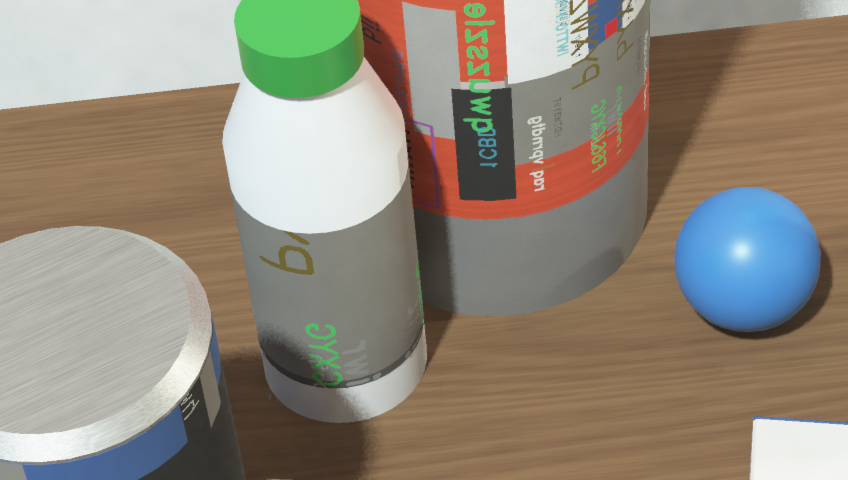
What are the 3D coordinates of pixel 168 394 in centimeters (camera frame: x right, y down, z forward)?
(-5.3, 3.2, 46.1)

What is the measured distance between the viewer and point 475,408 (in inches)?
23.84

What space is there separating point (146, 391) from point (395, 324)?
137 millimetres

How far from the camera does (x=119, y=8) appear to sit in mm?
767

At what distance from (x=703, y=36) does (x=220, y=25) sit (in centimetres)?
17.7

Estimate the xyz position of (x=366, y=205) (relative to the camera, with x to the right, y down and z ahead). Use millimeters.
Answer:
(-14, -9, 548)

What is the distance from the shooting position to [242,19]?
20.77 inches

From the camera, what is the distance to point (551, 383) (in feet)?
2.001

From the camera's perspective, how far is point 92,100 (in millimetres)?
699

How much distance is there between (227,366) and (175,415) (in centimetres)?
15.9

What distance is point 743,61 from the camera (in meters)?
0.692

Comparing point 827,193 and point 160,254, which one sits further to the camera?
point 827,193

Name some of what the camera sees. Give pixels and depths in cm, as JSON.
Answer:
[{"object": "ball", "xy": [747, 259], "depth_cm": 59.0}]

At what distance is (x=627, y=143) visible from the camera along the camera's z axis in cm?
60.5

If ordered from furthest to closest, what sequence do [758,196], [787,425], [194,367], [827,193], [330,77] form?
[827,193] > [758,196] > [787,425] > [330,77] > [194,367]

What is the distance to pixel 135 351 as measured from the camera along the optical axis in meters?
0.466

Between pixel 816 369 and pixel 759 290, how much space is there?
33 mm

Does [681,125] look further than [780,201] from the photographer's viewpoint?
Yes
